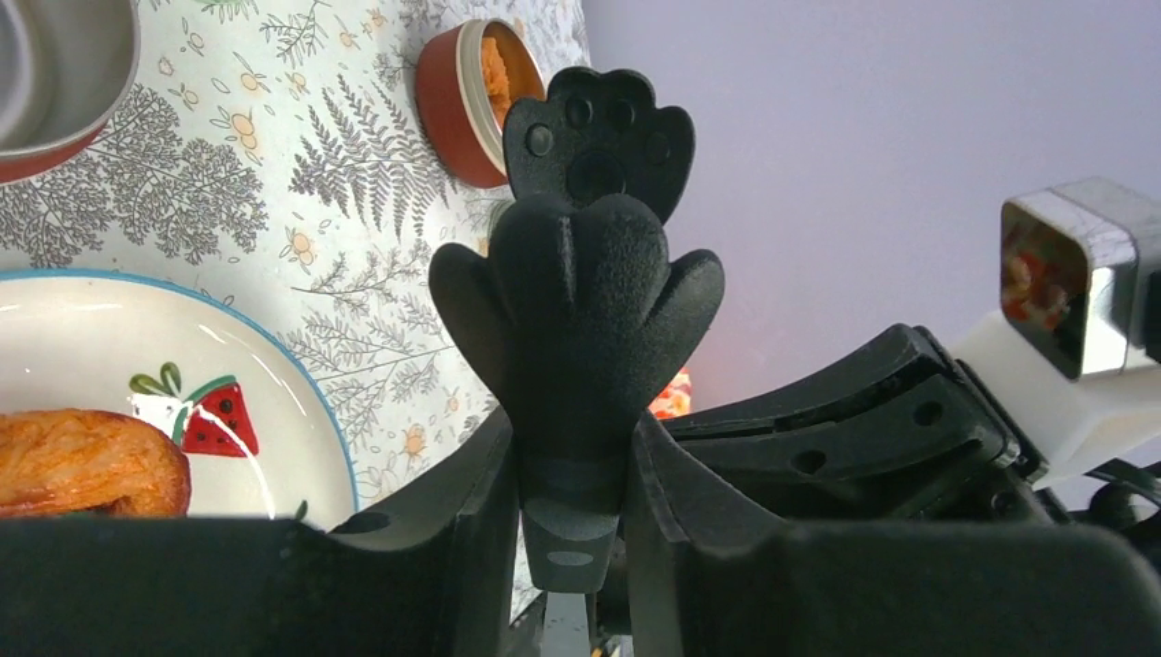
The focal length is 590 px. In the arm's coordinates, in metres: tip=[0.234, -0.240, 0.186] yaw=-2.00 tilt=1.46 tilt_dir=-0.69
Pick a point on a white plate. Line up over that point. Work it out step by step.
White plate: pixel (95, 325)
Where the gripper would land: (185, 455)
Gap right in the image ≈ -0.032 m
Gap up in the image ≈ 0.039 m
Image right, in the arm's axes = (cos(yaw), sin(yaw)) = (cos(-2.00), sin(-2.00)) = (-0.416, -0.909)
Image up, in the arm's axes = (-sin(yaw), cos(yaw)) = (0.909, -0.416)
Move = gap right × image right + gap up × image up = -0.032 × (-0.416, -0.909) + 0.039 × (0.909, -0.416) = (0.049, 0.013) m
New position = tip + move = (0.234, -0.240) + (0.049, 0.013) = (0.283, -0.227) m
Length of the move = √(0.049² + 0.013²) = 0.051 m
Lined up to begin with (within 0.02 m)? 0.051 ≥ 0.02, so no
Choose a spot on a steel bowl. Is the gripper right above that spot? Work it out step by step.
Steel bowl: pixel (70, 40)
Where the gripper would land: (185, 455)
Gap right in the image ≈ -0.074 m
Gap up in the image ≈ 0.119 m
Image right, in the arm's axes = (cos(yaw), sin(yaw)) = (cos(-2.00), sin(-2.00)) = (-0.416, -0.909)
Image up, in the arm's axes = (-sin(yaw), cos(yaw)) = (0.909, -0.416)
Move = gap right × image right + gap up × image up = -0.074 × (-0.416, -0.909) + 0.119 × (0.909, -0.416) = (0.139, 0.018) m
New position = tip + move = (0.234, -0.240) + (0.139, 0.018) = (0.373, -0.222) m
Length of the move = √(0.139² + 0.018²) = 0.140 m
Lined up (within 0.02 m)? 0.140 ≥ 0.02, so no
